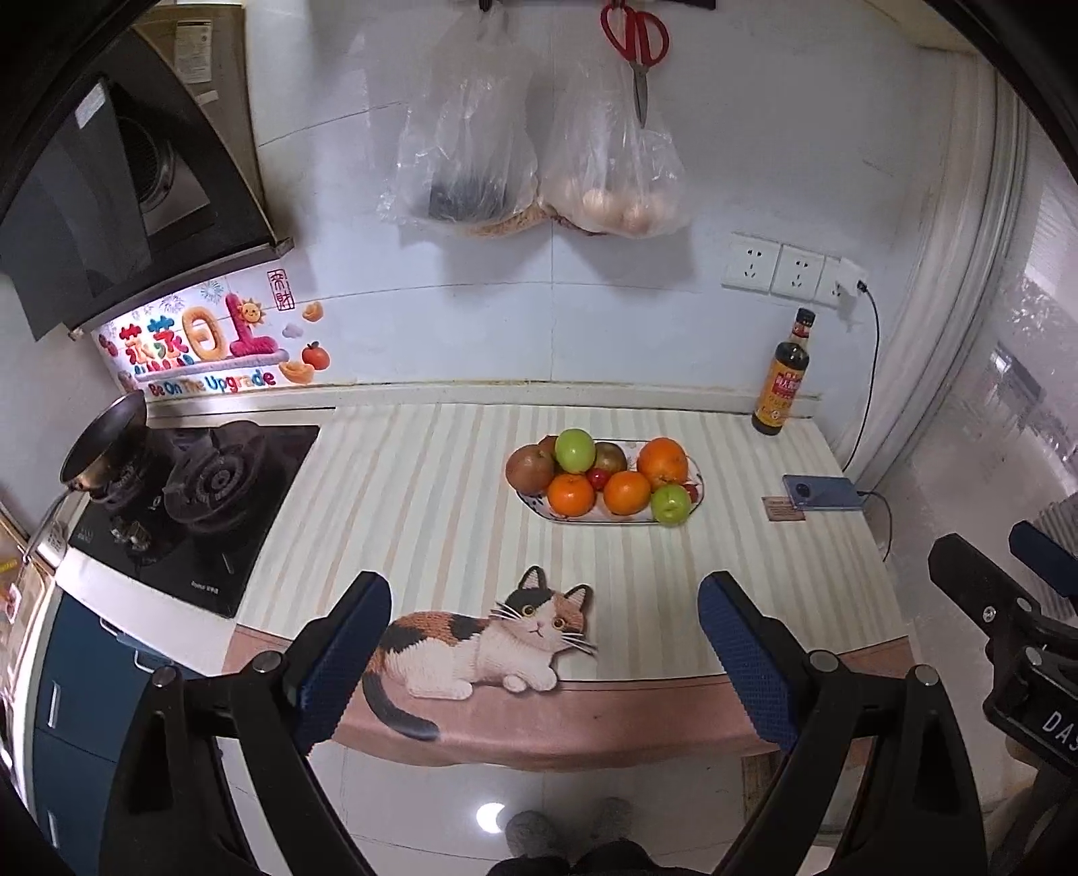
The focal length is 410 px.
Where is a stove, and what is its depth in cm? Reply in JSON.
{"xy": [203, 499], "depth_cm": 55.4}
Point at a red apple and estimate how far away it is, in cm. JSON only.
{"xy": [529, 469], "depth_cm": 54.2}
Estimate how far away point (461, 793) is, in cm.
85.7
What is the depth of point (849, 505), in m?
0.572
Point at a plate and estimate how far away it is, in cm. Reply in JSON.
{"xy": [694, 478], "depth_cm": 59.8}
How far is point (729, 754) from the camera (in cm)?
38.8
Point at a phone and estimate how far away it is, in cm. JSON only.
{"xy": [822, 492], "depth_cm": 59.3}
